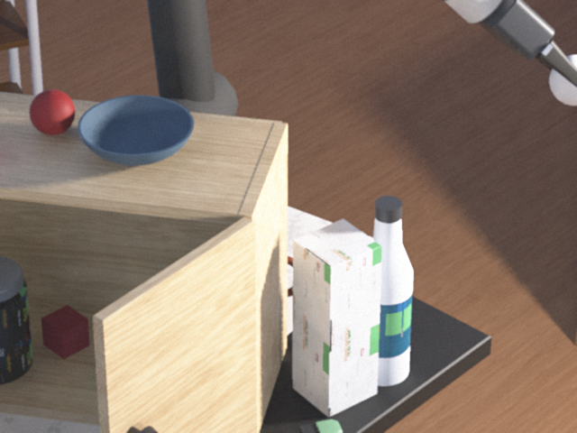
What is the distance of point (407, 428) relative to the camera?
3.523 metres

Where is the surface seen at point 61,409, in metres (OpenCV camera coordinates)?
(-0.253, 0.216, 2.286)

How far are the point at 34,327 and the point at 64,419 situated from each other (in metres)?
0.164

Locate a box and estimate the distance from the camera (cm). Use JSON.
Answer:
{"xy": [335, 317], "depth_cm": 222.5}

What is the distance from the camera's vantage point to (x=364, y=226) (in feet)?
13.230

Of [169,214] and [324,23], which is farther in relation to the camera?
[324,23]

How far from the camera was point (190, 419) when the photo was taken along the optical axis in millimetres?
2120

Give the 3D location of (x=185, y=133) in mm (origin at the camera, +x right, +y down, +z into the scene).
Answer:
(-110, -89, 2184)

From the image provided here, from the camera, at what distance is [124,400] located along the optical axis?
2014 mm

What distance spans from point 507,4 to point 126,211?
0.471 meters

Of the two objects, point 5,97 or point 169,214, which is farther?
point 5,97

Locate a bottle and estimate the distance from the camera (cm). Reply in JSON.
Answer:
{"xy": [393, 293], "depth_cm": 227.4}

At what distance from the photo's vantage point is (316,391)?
90.50 inches

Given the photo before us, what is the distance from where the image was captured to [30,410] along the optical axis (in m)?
2.293

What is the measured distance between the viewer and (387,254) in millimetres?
2259

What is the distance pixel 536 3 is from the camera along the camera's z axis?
4809 millimetres

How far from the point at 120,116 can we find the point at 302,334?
1.037 ft

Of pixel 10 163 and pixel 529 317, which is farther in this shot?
pixel 529 317

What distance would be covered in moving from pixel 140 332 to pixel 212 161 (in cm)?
25.7
